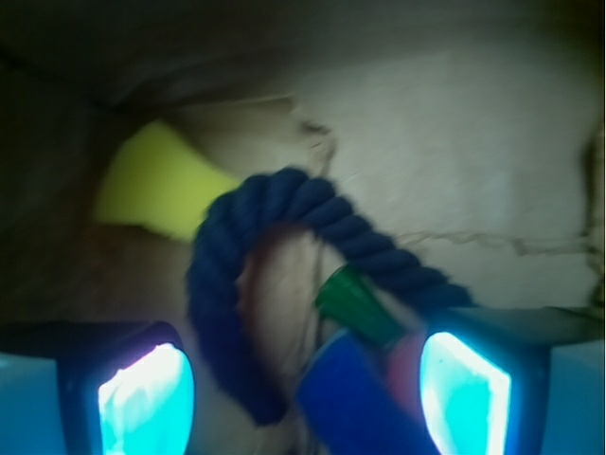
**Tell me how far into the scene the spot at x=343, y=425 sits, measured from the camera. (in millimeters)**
Approx. 95 mm

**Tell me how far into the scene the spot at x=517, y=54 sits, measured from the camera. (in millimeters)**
Approx. 108 mm

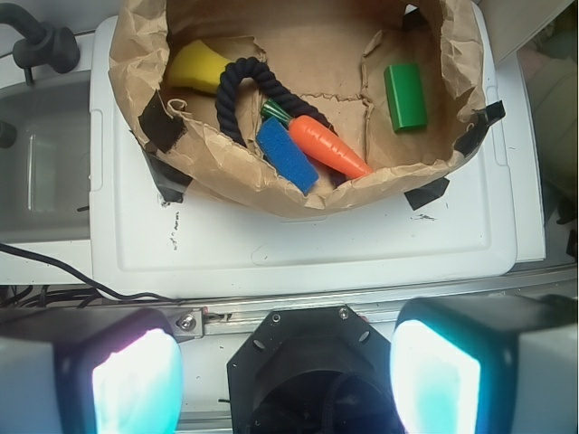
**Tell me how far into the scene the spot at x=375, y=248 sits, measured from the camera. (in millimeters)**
Approx. 283 mm

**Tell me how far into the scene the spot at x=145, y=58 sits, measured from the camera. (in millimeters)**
Approx. 184 mm

